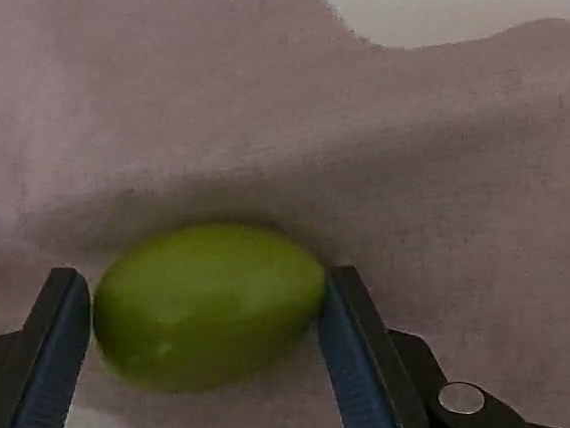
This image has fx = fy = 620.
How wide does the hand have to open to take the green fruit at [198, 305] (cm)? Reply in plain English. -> Width-wise, the green fruit at [198, 305] comes in at 3.0 centimetres.
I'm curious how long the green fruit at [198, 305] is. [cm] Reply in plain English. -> The longest side of the green fruit at [198, 305] is approximately 4.3 centimetres.
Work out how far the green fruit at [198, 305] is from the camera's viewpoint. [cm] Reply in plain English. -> The green fruit at [198, 305] sits 10.3 centimetres from the camera.
